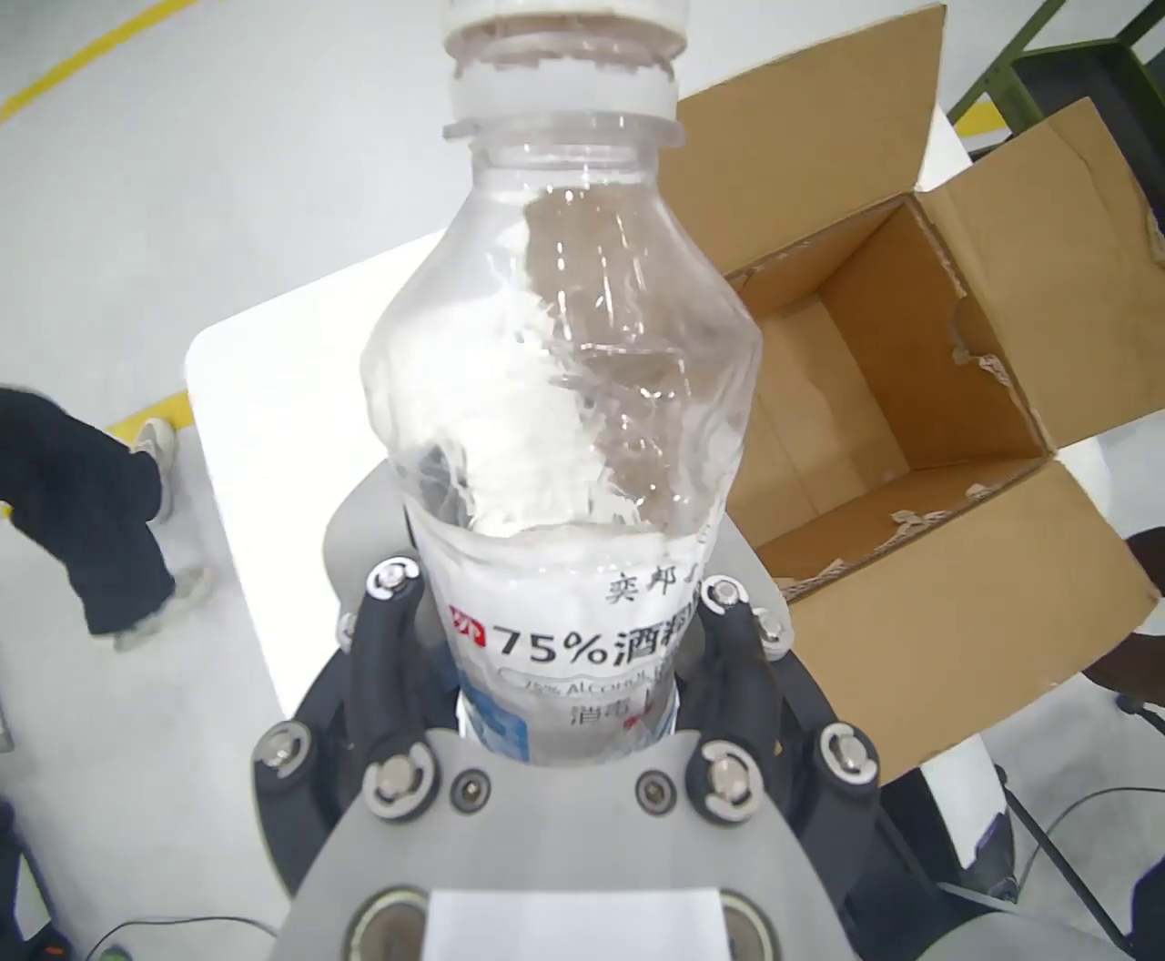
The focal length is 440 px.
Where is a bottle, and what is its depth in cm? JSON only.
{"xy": [560, 379], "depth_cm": 6.7}
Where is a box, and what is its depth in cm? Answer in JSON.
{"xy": [977, 325], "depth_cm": 32.2}
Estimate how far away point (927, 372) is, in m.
0.382
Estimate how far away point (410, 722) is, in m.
0.071
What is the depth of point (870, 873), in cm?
65.9
